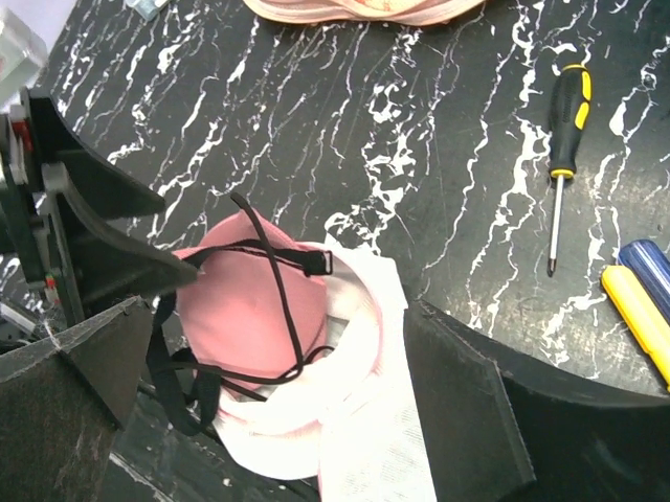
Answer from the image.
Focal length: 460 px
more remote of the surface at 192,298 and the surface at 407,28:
the surface at 407,28
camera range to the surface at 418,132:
0.404 meters
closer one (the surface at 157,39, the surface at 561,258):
the surface at 561,258
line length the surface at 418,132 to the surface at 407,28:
0.115 meters
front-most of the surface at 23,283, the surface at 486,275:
the surface at 486,275
